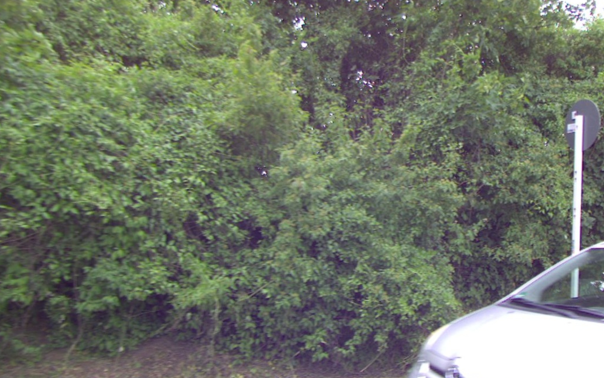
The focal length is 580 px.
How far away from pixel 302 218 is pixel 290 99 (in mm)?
1386

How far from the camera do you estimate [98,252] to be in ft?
18.4

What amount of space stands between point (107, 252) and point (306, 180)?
2.02m

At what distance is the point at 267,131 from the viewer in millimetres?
6750

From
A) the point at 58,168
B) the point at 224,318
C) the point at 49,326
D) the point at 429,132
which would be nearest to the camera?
the point at 58,168

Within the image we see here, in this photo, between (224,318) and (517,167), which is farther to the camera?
(517,167)

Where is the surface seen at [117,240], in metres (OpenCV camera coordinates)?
(-1.75, 0.49, 5.67)

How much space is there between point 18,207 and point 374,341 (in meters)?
3.99

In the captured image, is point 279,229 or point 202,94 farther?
point 202,94

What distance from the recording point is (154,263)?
5619 millimetres

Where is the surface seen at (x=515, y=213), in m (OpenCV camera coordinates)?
(3.13, 0.33, 8.21)

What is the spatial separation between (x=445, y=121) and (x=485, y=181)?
164 centimetres

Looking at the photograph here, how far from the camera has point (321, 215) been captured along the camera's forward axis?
18.6 feet

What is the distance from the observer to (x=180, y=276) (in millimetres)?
5978

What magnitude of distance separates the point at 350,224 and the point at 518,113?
4361 mm

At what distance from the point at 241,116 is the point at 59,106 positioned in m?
1.79

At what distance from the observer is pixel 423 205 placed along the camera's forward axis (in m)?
6.92

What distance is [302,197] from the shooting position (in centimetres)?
589

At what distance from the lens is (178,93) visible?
6716mm

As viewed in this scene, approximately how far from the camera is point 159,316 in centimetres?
645

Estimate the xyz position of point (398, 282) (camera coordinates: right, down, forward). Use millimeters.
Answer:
(1058, 974, 6179)

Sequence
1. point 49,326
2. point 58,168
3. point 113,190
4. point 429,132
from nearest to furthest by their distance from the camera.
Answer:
point 58,168 < point 113,190 < point 49,326 < point 429,132
